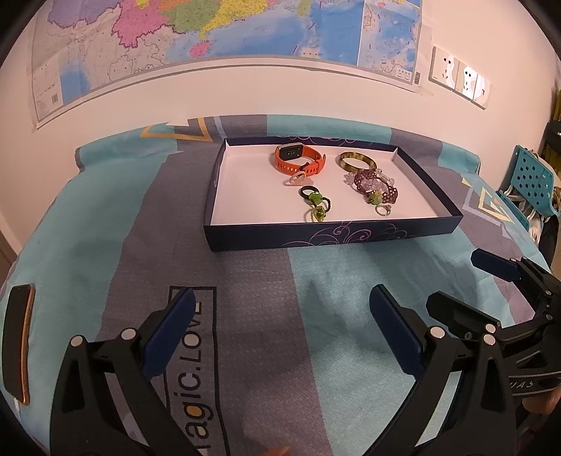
1. how far is it the surface at <131, 71> to the surface at <236, 182>
a. 168 mm
b. 604 mm
c. 318 mm
d. 1145 mm
c.
2. how far is it the surface at <108, 307> to the surface at <384, 193>
a. 324 mm
b. 566 mm
c. 185 mm
a.
3. how far is it the surface at <426, 111> to the surface at <431, 72>
a. 57 mm
b. 98 mm
c. 34 mm
b.
4. Depth of the surface at <426, 111> from the viewer?
a. 1813 mm
b. 610 mm
c. 1052 mm
d. 354 mm
d.
5. How far from the camera would you say the surface at <108, 307> is?
a. 131 mm
b. 85 mm
a.
